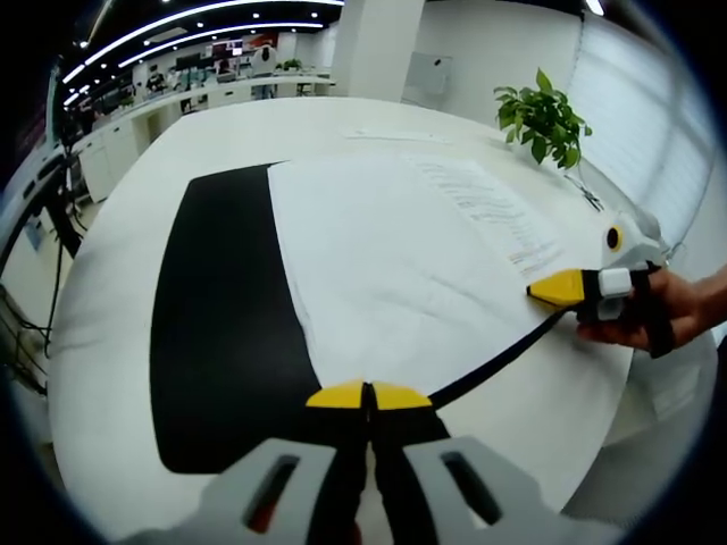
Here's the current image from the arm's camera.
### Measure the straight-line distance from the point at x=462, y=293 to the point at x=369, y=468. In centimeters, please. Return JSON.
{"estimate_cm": 13.6}

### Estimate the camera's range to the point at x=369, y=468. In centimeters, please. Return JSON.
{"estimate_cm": 9.3}

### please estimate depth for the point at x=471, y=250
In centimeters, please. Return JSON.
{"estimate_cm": 20.9}

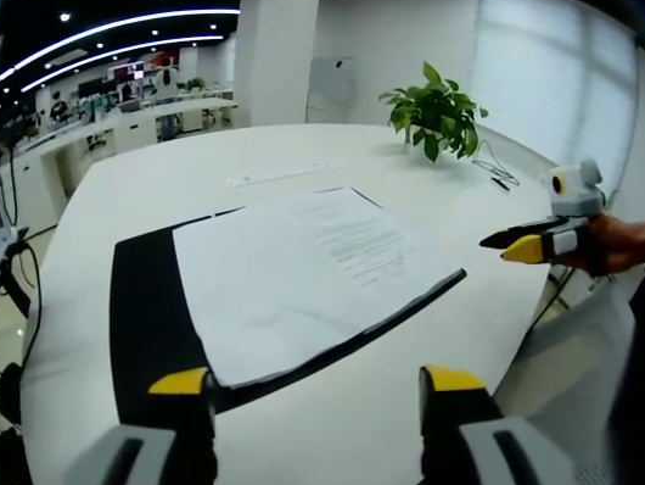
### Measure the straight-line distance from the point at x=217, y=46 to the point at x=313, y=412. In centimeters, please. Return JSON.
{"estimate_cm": 834.1}

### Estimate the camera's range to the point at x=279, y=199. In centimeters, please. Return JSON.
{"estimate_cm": 48.1}

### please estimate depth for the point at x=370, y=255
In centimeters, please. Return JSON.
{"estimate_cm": 36.4}

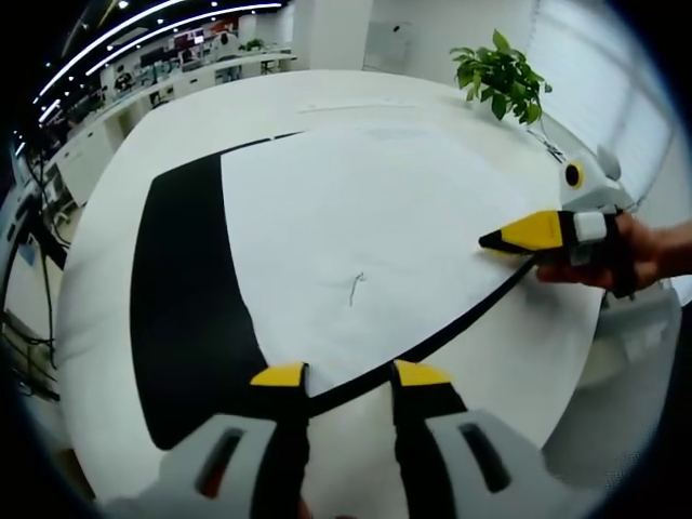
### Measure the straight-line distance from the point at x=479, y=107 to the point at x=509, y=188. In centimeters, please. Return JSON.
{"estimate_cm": 61.1}

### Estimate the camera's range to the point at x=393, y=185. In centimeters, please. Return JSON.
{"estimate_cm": 22.4}

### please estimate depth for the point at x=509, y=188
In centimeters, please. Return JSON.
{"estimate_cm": 26.5}

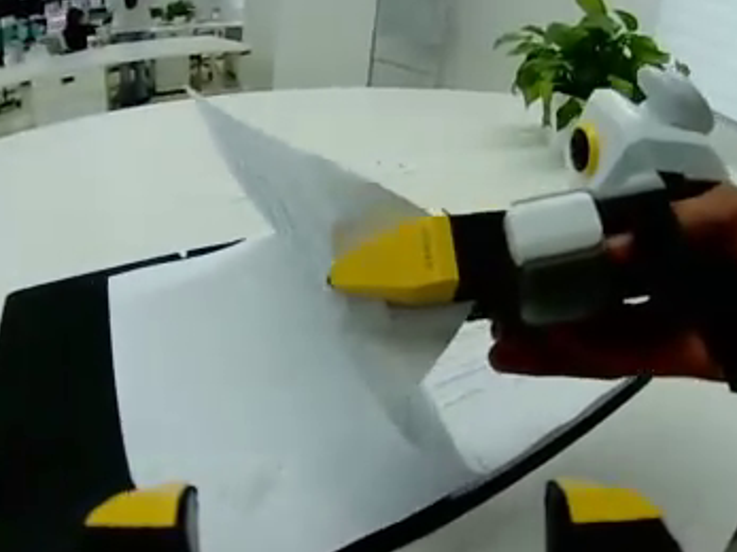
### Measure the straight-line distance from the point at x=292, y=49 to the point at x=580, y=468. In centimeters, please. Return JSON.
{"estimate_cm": 292.7}

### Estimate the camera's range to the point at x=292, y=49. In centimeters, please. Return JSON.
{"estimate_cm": 262.0}

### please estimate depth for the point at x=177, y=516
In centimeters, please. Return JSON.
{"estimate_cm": 8.4}

